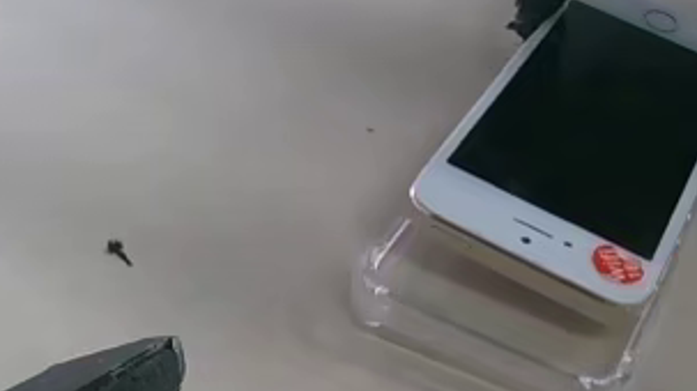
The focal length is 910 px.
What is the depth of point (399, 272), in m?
0.185
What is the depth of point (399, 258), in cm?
18.8
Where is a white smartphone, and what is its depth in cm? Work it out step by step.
Position in the image: (567, 182)
Edge pixels: (491, 86), (694, 199)
Apparent size = √((694 - 491)² + (199 - 86)²) = 232 px
True size ≈ 5.4 cm
Distance = focal length × true size / apparent size = 910 × 5.4 / 232 = 21.2 cm
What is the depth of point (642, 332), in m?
0.184
